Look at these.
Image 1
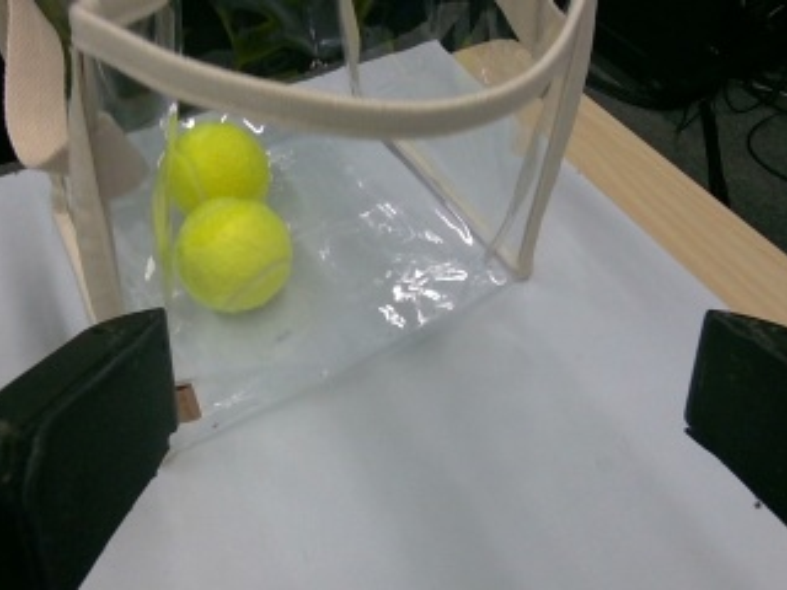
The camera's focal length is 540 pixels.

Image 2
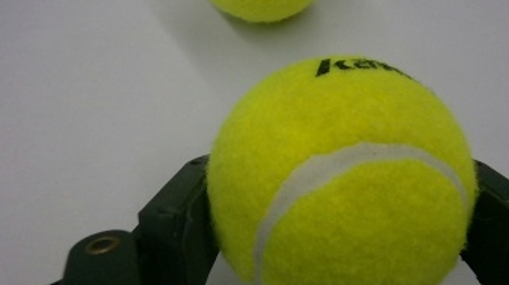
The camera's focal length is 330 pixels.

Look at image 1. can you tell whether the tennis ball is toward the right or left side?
left
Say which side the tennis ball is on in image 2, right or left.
right
